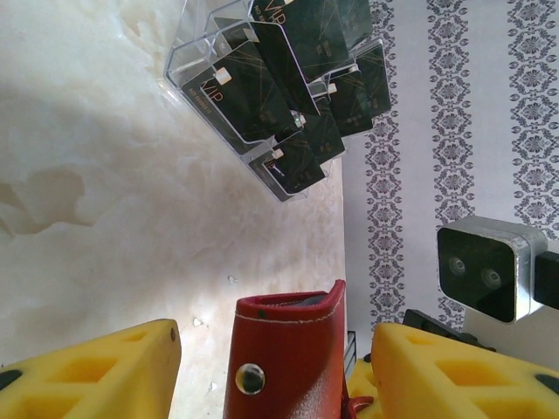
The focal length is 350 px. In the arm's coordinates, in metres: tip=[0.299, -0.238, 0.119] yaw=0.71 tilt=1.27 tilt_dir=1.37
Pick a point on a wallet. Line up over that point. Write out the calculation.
Wallet: pixel (286, 357)
Where the gripper would land: (24, 316)
Gap right in the picture ≈ -0.016 m (measured parallel to the ground, though from here the point appears right of the landing spot)
Gap up in the picture ≈ -0.001 m
Picture right, in the arm's axes = (cos(yaw), sin(yaw)) = (cos(0.71), sin(0.71)) = (0.758, 0.652)
Picture up, in the arm's axes = (-sin(yaw), cos(yaw)) = (-0.652, 0.758)
Move = gap right × picture right + gap up × picture up = -0.016 × (0.758, 0.652) + (-0.001) × (-0.652, 0.758) = (-0.011, -0.011) m
New position = tip + move = (0.299, -0.238) + (-0.011, -0.011) = (0.288, -0.249) m
Distance to move = √((-0.011)² + (-0.011)²) = 0.016 m
Lined up to begin with (within 0.02 m)? 0.016 < 0.02, so yes
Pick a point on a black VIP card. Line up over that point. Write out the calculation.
Black VIP card: pixel (247, 96)
Where the gripper would land: (24, 316)
Gap right in the picture ≈ 0.110 m
Gap up in the picture ≈ 0.140 m
Picture right, in the arm's axes = (cos(yaw), sin(yaw)) = (cos(0.71), sin(0.71)) = (0.758, 0.652)
Picture up, in the arm's axes = (-sin(yaw), cos(yaw)) = (-0.652, 0.758)
Move = gap right × picture right + gap up × picture up = 0.110 × (0.758, 0.652) + 0.140 × (-0.652, 0.758) = (-0.008, 0.178) m
New position = tip + move = (0.299, -0.238) + (-0.008, 0.178) = (0.291, -0.060) m
Distance to move = √((-0.008)² + 0.178²) = 0.178 m
Lined up to begin with (within 0.02 m)? 0.178 ≥ 0.02, so no
